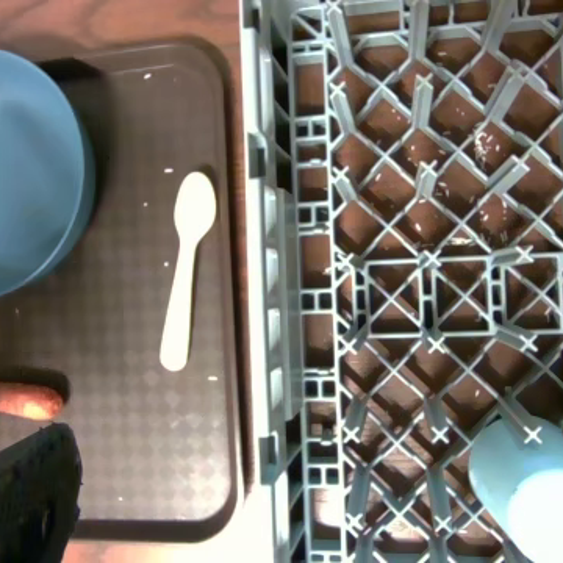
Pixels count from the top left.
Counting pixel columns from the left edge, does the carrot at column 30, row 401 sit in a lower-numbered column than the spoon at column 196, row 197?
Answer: Yes.
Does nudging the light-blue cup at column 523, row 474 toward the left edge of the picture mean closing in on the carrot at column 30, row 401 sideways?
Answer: Yes.
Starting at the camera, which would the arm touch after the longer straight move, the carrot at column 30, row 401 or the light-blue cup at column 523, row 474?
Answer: The carrot.
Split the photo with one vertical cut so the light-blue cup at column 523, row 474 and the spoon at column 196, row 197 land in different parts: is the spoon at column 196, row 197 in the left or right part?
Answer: Left.
